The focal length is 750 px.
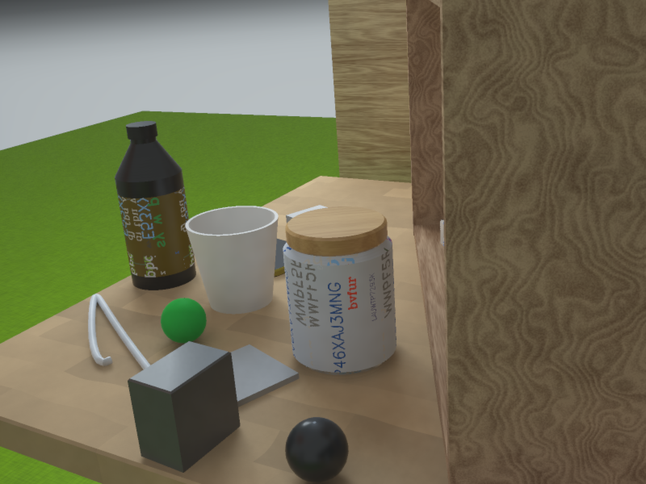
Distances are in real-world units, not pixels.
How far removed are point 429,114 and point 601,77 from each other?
478 millimetres

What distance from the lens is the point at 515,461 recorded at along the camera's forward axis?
440 millimetres

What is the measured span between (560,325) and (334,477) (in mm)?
168

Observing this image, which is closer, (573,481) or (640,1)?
(640,1)

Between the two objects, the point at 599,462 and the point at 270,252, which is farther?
the point at 270,252

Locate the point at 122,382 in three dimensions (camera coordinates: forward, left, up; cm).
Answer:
(60.9, 16.2, -11.4)

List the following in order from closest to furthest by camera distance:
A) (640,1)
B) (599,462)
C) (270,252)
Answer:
(640,1) → (599,462) → (270,252)

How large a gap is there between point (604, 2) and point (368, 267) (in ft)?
0.88

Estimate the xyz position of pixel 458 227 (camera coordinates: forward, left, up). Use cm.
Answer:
(39.3, -7.1, 0.7)

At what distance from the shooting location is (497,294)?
40.5 centimetres

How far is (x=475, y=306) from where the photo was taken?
408mm

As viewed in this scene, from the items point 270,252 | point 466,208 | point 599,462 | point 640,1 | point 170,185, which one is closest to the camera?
point 640,1

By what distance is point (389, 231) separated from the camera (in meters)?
0.91

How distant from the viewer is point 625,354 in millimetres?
412

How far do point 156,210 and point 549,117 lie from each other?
18.81 inches

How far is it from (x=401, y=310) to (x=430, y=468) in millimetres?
235

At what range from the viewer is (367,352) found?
586 mm

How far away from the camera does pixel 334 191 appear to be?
108.4 centimetres

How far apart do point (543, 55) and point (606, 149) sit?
5.8 cm

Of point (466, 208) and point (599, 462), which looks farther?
point (599, 462)

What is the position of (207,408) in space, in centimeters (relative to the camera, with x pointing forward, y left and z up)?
(50.2, 7.7, -11.1)

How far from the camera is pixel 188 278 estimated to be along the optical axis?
0.80 m

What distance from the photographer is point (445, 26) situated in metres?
0.36
